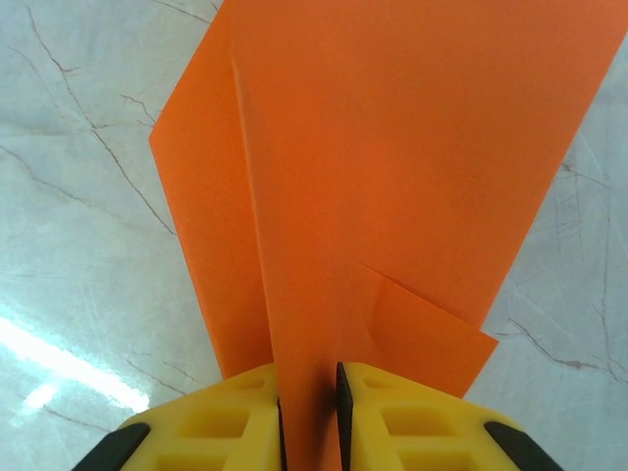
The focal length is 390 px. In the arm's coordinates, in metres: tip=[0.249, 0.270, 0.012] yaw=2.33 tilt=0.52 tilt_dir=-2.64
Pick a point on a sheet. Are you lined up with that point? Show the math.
Sheet: pixel (392, 147)
Spot straight below the gripper: (315, 382)
Gap right in the picture ≈ 0.020 m
Gap up in the picture ≈ 0.057 m
Picture right, in the arm's axes = (cos(yaw), sin(yaw)) = (cos(2.33), sin(2.33)) = (-0.688, 0.725)
Picture up, in the arm's axes = (-sin(yaw), cos(yaw)) = (-0.725, -0.688)
Move = gap right * picture right + gap up * picture up = 0.020 * (-0.688, 0.725) + 0.057 * (-0.725, -0.688) = (-0.055, -0.025) m
Goal = tip + move = (0.249, 0.270) + (-0.055, -0.025) = (0.194, 0.245) m
Length of the move = sqrt((-0.055)^2 + (-0.025)^2) = 0.060 m
Lined up (within 0.02 m)? 0.060 >= 0.02, so no
